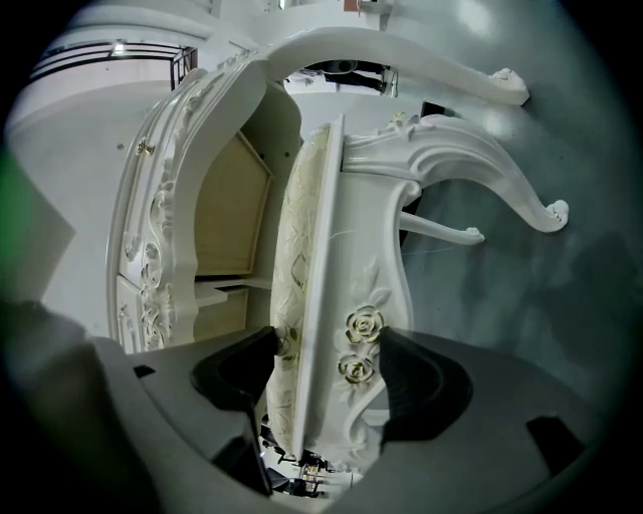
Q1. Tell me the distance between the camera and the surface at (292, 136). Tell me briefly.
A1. Maybe 15.0 inches.

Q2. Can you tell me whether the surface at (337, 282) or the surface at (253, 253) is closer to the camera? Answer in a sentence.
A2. It's the surface at (337, 282).

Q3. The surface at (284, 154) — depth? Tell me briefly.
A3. 17.3 inches.

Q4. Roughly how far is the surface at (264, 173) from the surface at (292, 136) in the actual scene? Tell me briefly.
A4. Best guess: 5.6 inches.

